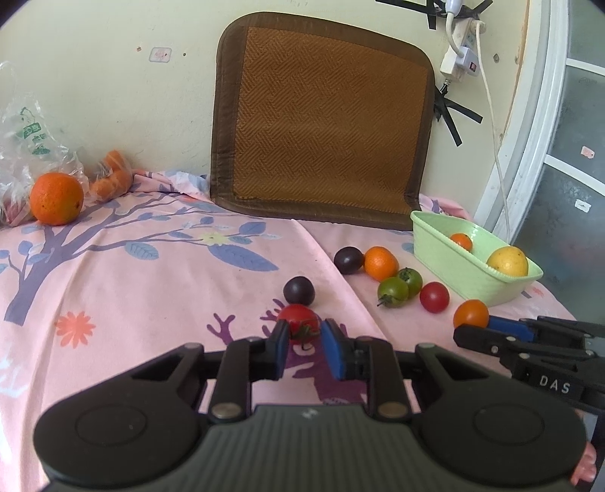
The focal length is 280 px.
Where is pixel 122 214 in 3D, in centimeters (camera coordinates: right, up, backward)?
(-22.8, 5.7, -28.7)

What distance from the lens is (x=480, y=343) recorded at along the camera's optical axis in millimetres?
168

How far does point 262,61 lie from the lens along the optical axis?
33.8 centimetres

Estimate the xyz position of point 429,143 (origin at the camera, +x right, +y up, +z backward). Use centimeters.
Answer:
(24.6, 24.0, -50.5)

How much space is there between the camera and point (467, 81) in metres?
0.44

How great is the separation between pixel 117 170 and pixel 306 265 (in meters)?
0.32

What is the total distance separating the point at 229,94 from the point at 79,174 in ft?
0.79

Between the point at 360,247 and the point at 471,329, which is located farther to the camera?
the point at 360,247

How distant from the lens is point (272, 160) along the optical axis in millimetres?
427

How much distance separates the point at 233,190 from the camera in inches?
16.66

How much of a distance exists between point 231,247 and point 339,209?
0.22 metres

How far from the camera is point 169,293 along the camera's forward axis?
19.3 centimetres

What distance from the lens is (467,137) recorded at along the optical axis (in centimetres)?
52.1

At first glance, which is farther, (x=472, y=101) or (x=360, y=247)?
(x=472, y=101)

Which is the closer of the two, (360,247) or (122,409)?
(122,409)

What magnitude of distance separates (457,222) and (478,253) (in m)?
0.06

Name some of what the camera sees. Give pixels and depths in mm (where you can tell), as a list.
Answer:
- pink sheet (151, 287): 192 mm
- dark plum (298, 290): 207 mm
- crumpled plastic bag (27, 151)
- white power strip (449, 66): 387 mm
- red tomato (298, 322): 155 mm
- big orange (56, 199)

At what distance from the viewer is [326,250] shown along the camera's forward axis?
1.035 ft
